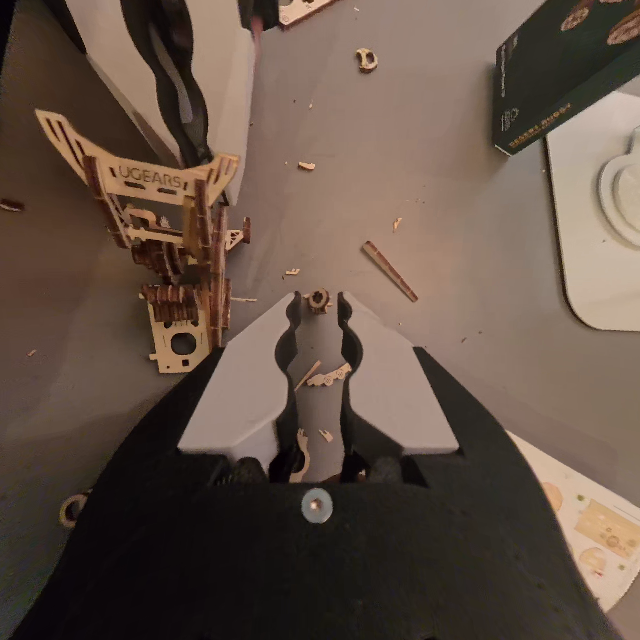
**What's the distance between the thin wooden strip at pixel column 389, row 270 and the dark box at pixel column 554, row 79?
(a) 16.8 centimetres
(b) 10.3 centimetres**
(a) 16.8 centimetres

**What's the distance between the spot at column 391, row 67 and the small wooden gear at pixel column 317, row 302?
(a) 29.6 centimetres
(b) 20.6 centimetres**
(b) 20.6 centimetres

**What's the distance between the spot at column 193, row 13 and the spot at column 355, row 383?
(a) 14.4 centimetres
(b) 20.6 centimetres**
(a) 14.4 centimetres

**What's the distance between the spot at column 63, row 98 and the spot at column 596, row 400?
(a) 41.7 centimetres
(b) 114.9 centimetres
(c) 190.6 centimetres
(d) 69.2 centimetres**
(a) 41.7 centimetres

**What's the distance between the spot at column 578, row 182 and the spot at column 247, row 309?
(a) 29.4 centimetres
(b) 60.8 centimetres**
(a) 29.4 centimetres

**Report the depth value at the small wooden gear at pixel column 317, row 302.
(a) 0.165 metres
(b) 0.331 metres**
(a) 0.165 metres

